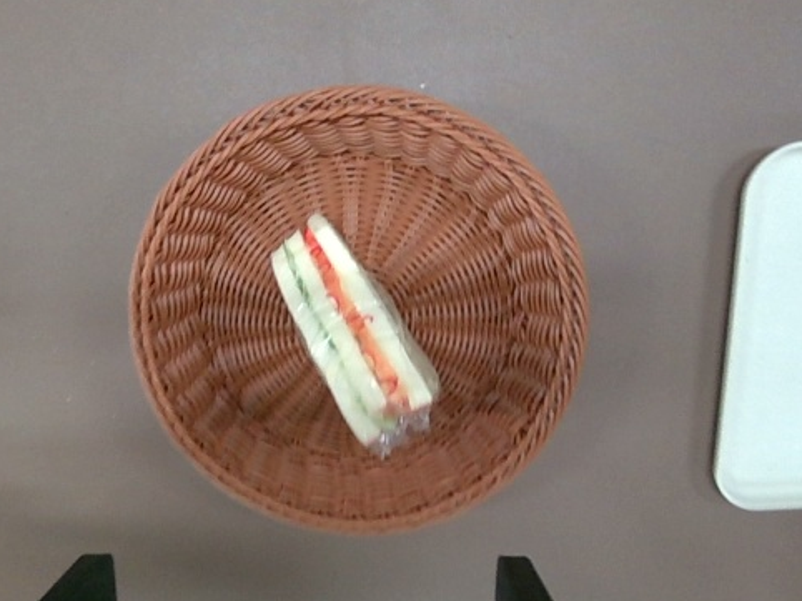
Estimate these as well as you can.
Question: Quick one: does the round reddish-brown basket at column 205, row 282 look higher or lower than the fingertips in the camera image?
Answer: higher

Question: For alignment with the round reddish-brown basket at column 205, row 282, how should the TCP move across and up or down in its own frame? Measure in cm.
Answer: left: 9 centimetres; up: 6 centimetres

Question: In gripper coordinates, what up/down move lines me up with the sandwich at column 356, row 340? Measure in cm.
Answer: up: 3 centimetres

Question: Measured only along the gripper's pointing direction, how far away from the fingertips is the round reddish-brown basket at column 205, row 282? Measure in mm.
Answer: approximately 300 millimetres

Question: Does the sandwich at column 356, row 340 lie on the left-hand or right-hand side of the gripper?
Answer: right

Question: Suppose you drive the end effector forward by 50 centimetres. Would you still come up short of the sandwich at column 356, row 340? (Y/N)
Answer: N

